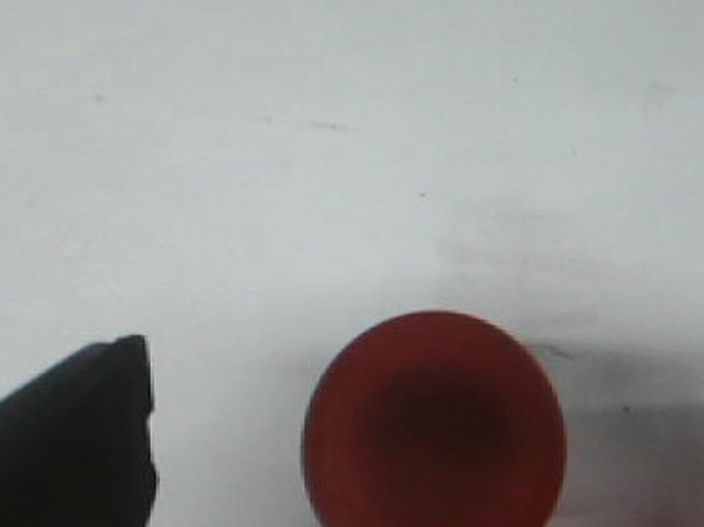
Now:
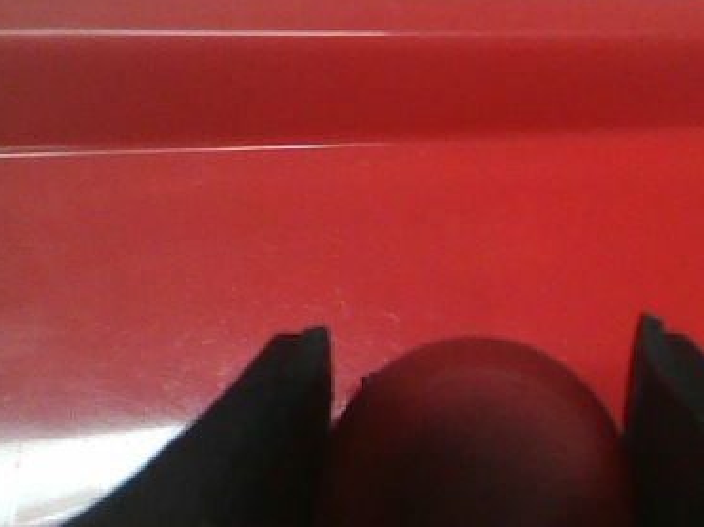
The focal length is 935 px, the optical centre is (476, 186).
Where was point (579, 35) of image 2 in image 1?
out of view
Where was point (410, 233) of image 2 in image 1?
out of view
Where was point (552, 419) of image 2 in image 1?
moved
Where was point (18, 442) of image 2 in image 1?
out of view
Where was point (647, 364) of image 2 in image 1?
on the gripper
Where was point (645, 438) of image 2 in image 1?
on the gripper
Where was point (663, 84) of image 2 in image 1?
out of view
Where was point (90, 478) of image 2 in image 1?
out of view
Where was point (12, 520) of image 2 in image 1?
out of view
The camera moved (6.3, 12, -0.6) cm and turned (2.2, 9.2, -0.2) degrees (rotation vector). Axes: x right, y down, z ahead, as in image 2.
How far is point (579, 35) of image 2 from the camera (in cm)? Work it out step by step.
Match in image 1: out of view, so can't triangulate
Depth by eye ≈ 18.2 cm
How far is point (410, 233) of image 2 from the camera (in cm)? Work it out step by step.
Match in image 1: out of view, so can't triangulate
Depth by eye ≈ 19.3 cm
